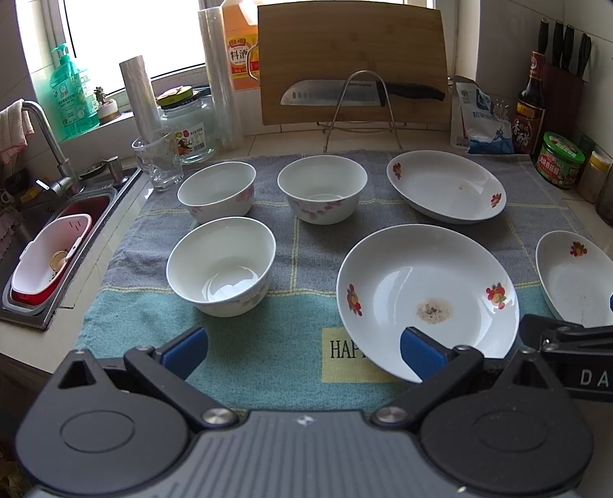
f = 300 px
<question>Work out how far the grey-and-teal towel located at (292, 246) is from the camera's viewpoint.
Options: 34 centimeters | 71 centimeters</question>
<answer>34 centimeters</answer>
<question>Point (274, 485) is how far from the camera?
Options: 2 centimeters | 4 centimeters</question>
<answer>4 centimeters</answer>
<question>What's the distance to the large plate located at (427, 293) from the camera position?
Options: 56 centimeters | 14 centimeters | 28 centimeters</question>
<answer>28 centimeters</answer>
